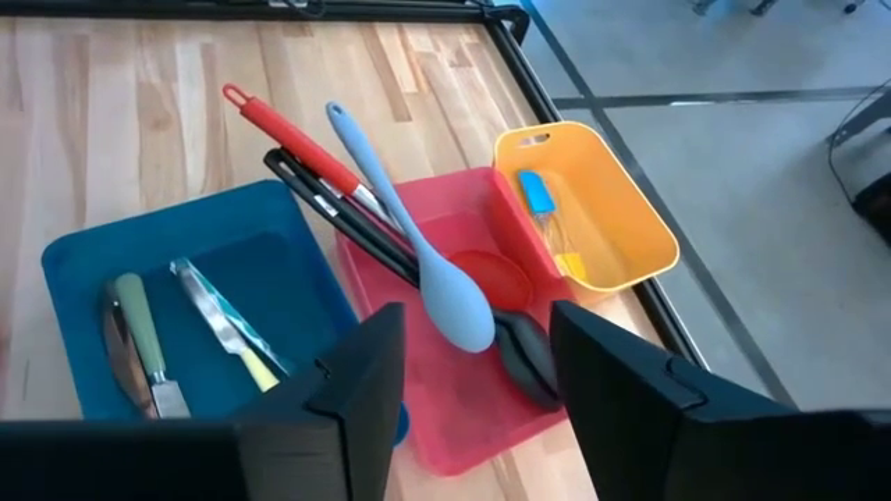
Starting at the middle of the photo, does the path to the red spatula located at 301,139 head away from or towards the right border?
away from

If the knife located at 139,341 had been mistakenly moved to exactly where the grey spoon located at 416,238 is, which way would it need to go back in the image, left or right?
left

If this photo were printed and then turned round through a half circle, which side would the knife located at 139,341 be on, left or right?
right

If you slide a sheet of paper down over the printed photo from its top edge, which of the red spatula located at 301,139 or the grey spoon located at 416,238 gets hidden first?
the red spatula

